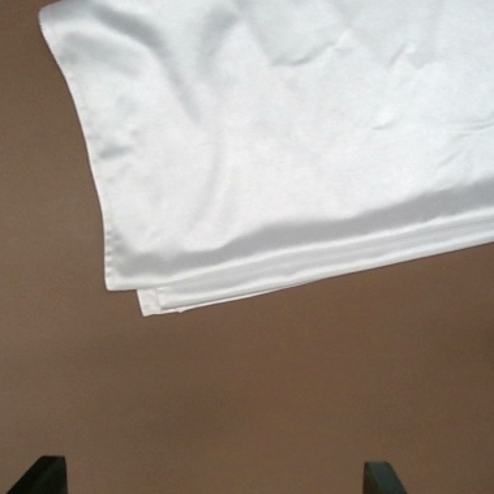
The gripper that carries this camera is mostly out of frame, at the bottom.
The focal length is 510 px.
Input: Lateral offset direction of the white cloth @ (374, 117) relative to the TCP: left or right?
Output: right
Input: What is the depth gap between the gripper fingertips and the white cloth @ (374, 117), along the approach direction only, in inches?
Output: 13.6
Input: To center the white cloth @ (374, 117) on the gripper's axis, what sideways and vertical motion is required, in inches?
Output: right: 5.2 / up: 8.0
